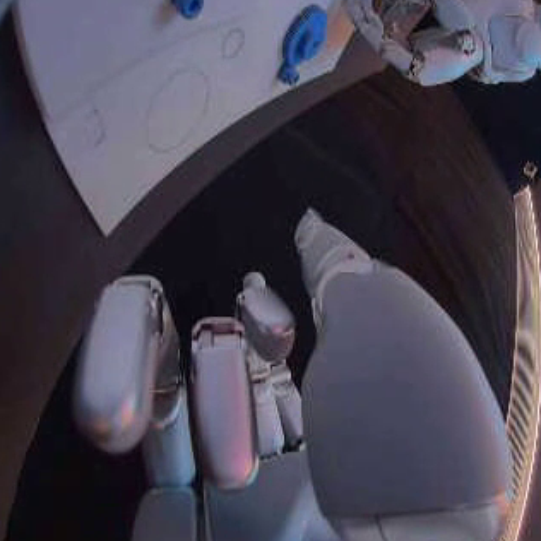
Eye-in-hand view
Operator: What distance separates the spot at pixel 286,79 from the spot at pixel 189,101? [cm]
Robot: 12.7 cm.
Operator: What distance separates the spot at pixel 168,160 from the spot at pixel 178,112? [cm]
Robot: 4.2 cm.
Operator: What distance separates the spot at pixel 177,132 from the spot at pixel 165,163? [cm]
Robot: 2.7 cm.
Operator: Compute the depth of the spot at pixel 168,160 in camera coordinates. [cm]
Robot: 20.6 cm.
